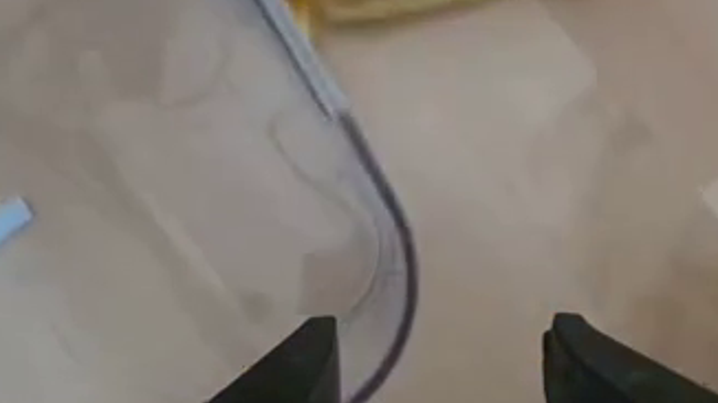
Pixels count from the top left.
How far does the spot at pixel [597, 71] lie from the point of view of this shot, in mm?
Maybe 231 mm.
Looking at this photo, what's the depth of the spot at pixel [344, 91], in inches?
It's about 9.5 in away.
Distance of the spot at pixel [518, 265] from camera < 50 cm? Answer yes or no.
yes
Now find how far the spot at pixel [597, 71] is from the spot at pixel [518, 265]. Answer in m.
Around 0.068 m.
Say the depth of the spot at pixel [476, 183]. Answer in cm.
Looks like 23.4 cm.
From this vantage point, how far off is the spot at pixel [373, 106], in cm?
It's roughly 24.0 cm from the lens.
